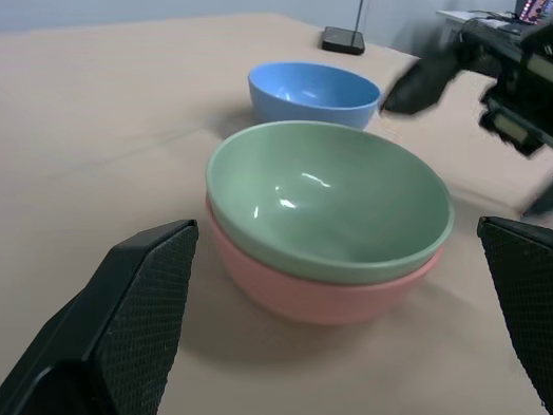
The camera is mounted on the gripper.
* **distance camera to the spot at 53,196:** 308 mm
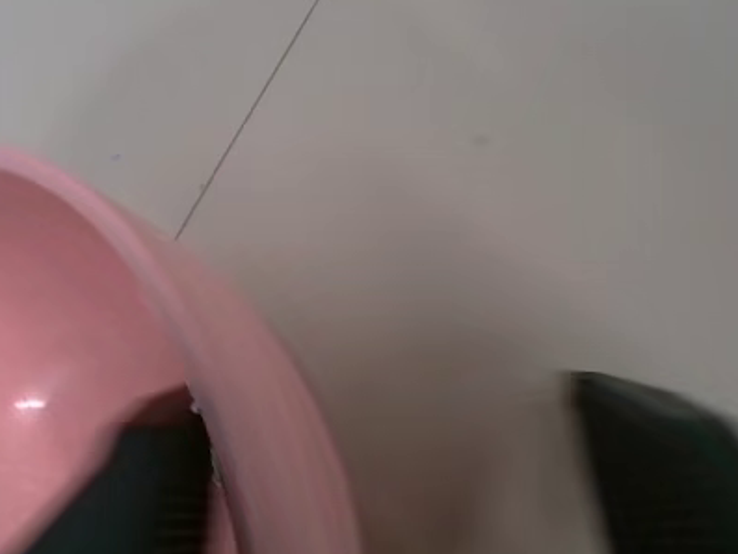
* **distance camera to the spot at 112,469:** 69 mm
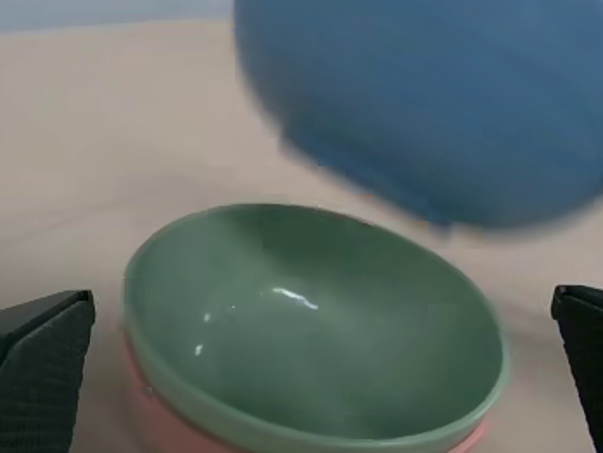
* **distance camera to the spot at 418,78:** 161 mm
